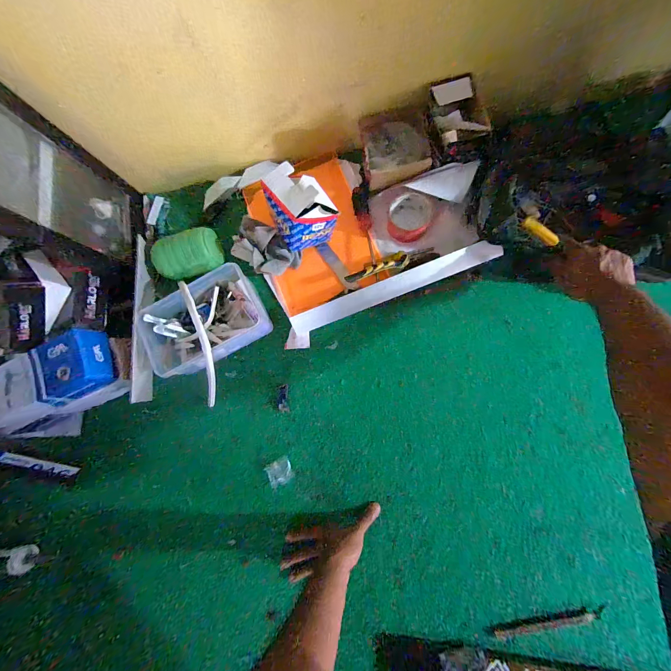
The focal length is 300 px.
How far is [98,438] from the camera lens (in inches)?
27.28

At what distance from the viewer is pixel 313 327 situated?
0.624 meters

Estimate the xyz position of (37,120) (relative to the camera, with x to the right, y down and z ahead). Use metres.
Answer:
(-0.522, -0.377, 0.519)

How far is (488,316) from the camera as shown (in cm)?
58.7

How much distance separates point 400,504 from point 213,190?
2.550 feet

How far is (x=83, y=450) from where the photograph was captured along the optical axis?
0.671 metres

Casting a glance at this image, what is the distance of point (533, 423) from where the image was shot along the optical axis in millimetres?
553

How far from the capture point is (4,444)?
0.565 m

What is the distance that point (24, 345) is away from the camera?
21.55 inches

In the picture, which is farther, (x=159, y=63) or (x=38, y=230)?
(x=159, y=63)

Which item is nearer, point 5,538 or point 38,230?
point 38,230

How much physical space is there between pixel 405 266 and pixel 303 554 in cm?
59.7

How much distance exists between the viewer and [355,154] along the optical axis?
2.168 feet

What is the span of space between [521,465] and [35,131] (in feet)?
3.430

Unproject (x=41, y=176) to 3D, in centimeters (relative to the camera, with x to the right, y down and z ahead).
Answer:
(-51.3, -27.7, 51.6)

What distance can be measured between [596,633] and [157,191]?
1.232 meters

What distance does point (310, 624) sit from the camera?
520 millimetres

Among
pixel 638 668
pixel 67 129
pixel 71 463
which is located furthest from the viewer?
pixel 71 463

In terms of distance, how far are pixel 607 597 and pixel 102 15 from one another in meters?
1.320

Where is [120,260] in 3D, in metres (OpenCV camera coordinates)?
(-0.480, -0.167, 0.660)

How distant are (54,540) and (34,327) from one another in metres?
0.463

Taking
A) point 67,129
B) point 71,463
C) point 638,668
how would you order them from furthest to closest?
point 71,463, point 67,129, point 638,668
